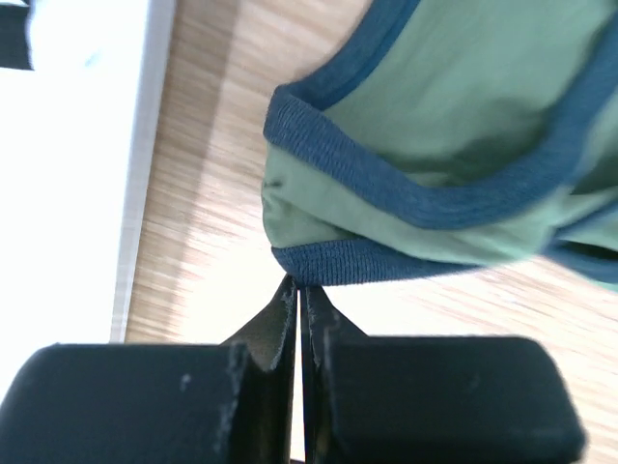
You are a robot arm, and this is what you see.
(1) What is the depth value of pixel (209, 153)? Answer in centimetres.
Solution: 16.1 centimetres.
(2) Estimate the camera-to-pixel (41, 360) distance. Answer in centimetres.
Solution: 3.3 centimetres.
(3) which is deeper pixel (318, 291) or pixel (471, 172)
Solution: Pixel (471, 172).
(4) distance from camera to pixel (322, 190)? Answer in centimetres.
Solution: 15.0 centimetres.
